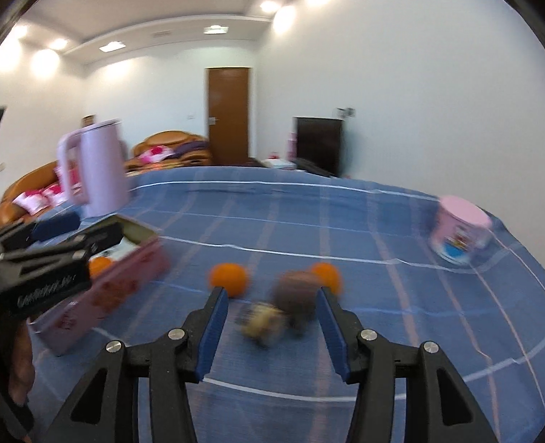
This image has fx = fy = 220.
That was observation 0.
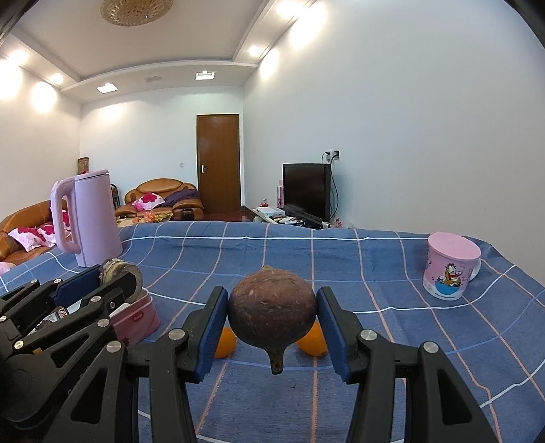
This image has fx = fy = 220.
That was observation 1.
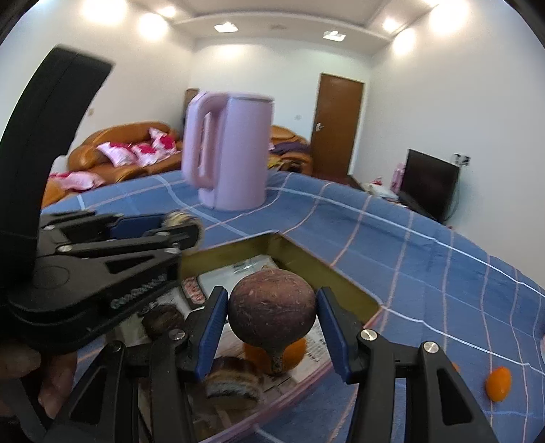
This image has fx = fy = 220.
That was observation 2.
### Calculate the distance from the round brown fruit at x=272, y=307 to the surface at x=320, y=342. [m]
About 0.11 m

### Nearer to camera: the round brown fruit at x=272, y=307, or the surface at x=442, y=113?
The round brown fruit at x=272, y=307

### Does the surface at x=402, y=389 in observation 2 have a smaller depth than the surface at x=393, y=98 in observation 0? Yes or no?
Yes

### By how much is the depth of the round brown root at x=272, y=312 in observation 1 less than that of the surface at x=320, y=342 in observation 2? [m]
0.07 m

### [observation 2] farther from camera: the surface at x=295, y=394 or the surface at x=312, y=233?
The surface at x=312, y=233

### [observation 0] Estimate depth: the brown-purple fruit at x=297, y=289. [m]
About 0.17 m

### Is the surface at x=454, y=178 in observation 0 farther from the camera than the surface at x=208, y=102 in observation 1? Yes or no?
No

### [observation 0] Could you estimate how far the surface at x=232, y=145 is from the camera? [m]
About 4.22 m

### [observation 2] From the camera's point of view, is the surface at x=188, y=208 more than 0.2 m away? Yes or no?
Yes

